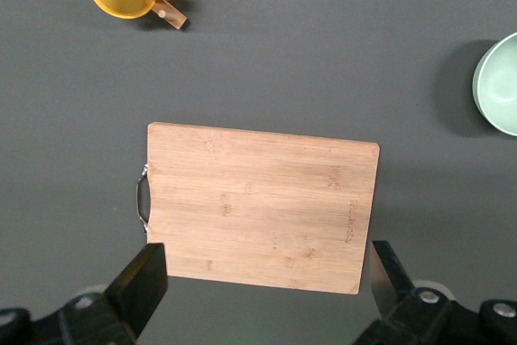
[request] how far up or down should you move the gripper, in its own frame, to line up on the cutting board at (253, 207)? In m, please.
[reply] down: 0.079 m
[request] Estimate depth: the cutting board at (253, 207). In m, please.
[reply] roughly 0.515 m
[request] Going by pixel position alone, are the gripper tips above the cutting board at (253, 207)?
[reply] no
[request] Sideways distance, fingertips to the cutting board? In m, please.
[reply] left: 0.045 m
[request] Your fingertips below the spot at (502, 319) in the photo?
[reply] no
